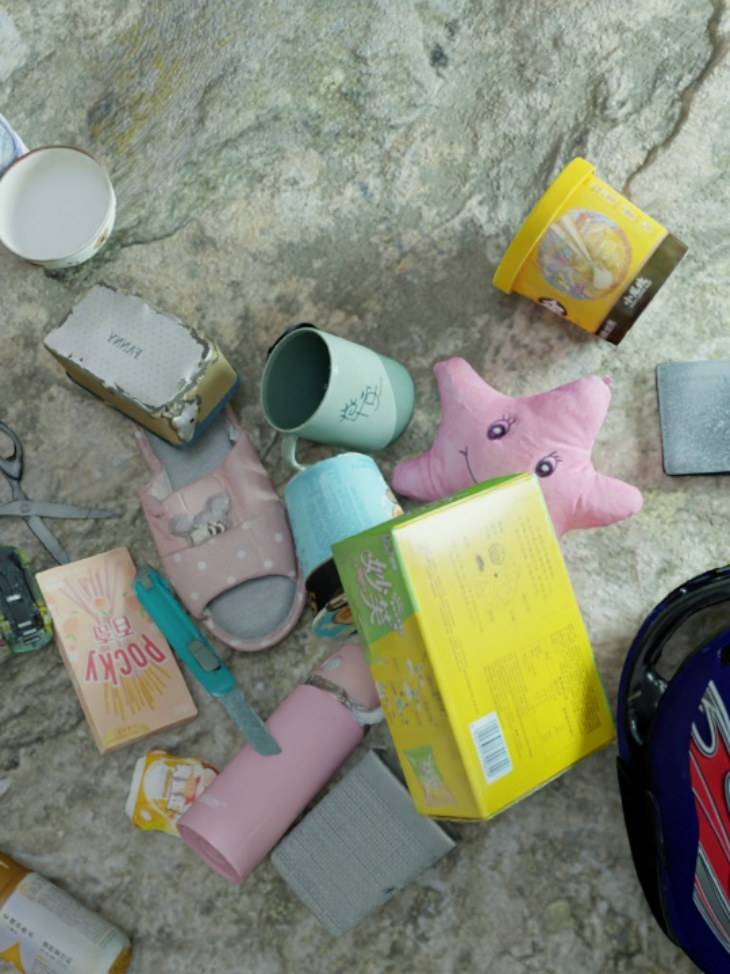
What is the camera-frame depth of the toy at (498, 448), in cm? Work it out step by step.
Opposite edges: (401, 461), (632, 516)
True size across the view ≈ 18.8 cm
Size in the image = sqrt((632 - 401)^2 + (516 - 461)^2) = 237 px
Focal length ≈ 1240 px
Depth = focal length * true size / size in the image = 1240 * 18.8 / 237 = 98.4 cm
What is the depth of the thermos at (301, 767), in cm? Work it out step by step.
Opposite edges: (369, 669), (202, 861)
True size across the view ≈ 19.1 cm
Size in the image = sqrt((369 - 202)^2 + (861 - 669)^2) = 254 px
Depth = focal length * true size / size in the image = 1240 * 19.1 / 254 = 93.2 cm
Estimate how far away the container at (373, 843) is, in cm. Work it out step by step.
Opposite edges: (292, 892), (409, 793)
True size across the view ≈ 11.4 cm
Size in the image = sqrt((409 - 292)^2 + (892 - 793)^2) = 153 px
Depth = focal length * true size / size in the image = 1240 * 11.4 / 153 = 92.4 cm
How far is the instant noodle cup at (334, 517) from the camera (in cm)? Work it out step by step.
Opposite edges: (314, 463), (351, 633)
True size across the view ≈ 13.8 cm
Size in the image = sqrt((351 - 314)^2 + (633 - 463)^2) = 174 px
Depth = focal length * true size / size in the image = 1240 * 13.8 / 174 = 98.3 cm
